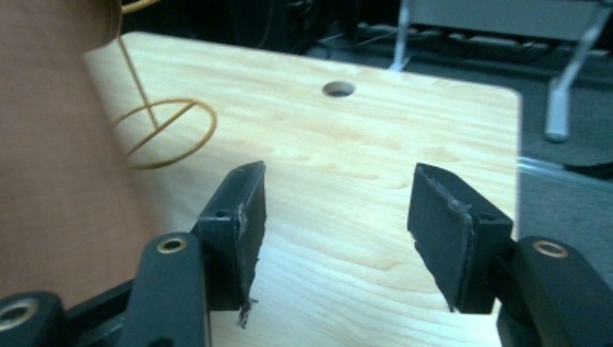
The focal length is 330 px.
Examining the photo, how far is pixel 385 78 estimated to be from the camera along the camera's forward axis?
524 millimetres

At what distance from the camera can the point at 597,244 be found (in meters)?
0.958

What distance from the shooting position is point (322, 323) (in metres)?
0.255

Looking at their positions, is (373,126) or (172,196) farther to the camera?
(373,126)

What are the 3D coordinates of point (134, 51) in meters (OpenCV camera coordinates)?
(-0.357, -0.253, 0.675)

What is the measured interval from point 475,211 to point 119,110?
0.558 metres

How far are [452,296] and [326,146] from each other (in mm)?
339

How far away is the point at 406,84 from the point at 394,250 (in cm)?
30.3

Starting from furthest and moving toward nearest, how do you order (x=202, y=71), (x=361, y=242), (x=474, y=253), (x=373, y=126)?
(x=202, y=71) → (x=373, y=126) → (x=361, y=242) → (x=474, y=253)

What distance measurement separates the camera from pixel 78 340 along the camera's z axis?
0.058m

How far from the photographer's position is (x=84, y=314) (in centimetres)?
6.1

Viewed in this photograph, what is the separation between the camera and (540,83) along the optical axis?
5.260ft

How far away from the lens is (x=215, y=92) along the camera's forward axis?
53.1 centimetres

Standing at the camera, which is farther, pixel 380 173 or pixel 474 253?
pixel 380 173

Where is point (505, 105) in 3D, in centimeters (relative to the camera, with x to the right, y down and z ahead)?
(27.4, -9.3, 44.7)

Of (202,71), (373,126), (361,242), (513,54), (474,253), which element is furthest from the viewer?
(513,54)

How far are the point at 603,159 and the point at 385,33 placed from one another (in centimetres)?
128.1

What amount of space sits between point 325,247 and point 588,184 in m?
1.259

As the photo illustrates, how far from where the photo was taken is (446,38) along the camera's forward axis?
2.020 metres

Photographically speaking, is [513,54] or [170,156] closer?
[170,156]

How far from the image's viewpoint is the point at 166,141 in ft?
1.446

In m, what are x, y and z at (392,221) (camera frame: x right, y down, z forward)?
(0.085, 0.047, 0.321)

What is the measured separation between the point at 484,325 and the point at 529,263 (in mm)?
228
